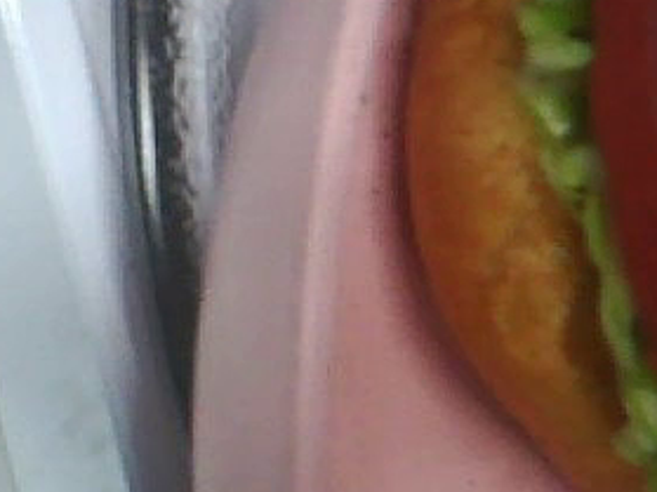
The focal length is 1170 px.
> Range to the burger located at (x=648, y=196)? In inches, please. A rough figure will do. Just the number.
4
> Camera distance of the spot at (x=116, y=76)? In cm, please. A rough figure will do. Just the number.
12
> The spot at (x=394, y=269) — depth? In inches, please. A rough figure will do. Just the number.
5
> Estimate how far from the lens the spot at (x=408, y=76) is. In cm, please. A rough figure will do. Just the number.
13
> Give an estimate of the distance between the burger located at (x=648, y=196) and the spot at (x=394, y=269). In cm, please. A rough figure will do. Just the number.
3
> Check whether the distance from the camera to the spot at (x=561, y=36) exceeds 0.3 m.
no
